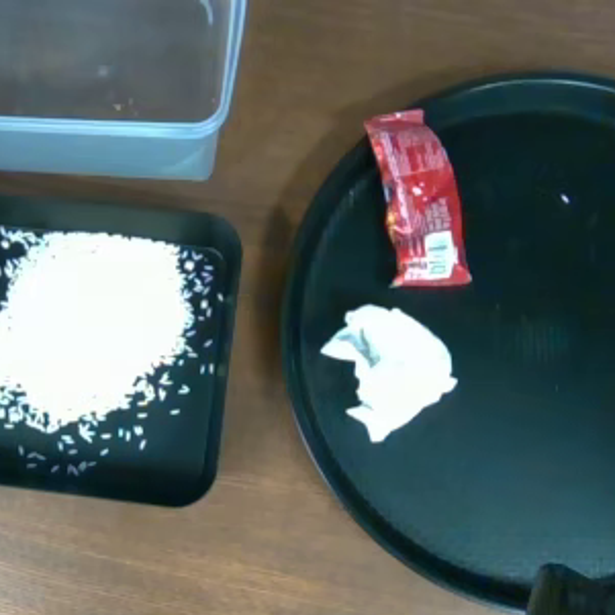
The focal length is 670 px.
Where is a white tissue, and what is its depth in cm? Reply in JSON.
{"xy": [393, 348], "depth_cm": 42.5}
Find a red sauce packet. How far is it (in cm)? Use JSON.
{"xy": [423, 213], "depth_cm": 43.2}
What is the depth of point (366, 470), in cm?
43.8
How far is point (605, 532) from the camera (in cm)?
42.9
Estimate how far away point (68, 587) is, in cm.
43.4
